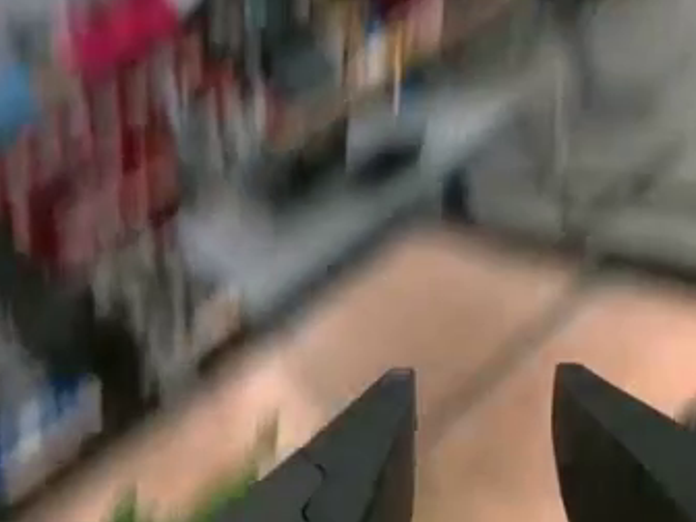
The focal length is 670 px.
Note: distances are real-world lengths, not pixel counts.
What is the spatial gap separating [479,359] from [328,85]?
195.3 cm

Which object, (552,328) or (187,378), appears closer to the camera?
(552,328)

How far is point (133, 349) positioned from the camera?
72.2 cm

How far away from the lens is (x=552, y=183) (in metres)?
2.72

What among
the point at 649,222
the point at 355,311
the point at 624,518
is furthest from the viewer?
the point at 649,222

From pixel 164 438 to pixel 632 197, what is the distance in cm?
201.7

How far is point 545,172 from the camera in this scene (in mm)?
2820

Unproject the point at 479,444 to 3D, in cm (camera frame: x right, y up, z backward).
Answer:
(8.7, -12.1, -43.1)

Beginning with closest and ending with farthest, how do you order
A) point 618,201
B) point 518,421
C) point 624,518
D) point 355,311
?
1. point 624,518
2. point 518,421
3. point 355,311
4. point 618,201

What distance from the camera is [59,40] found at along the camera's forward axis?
207.4 centimetres

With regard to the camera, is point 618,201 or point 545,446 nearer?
point 545,446

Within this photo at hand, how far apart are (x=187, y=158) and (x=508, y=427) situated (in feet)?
6.48

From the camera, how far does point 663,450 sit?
0.07 metres

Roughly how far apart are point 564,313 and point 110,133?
1.94 meters

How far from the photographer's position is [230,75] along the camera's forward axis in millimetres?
2287

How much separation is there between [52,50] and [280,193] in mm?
1780

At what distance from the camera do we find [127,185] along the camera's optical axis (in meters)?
2.20

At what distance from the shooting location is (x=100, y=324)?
27.54 inches

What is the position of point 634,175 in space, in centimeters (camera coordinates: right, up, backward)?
(106.4, 31.8, -239.1)

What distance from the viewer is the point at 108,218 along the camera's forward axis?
2187 millimetres

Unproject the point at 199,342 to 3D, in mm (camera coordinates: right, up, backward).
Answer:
(-169, -95, -791)

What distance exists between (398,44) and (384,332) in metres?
1.92

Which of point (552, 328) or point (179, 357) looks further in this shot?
point (179, 357)
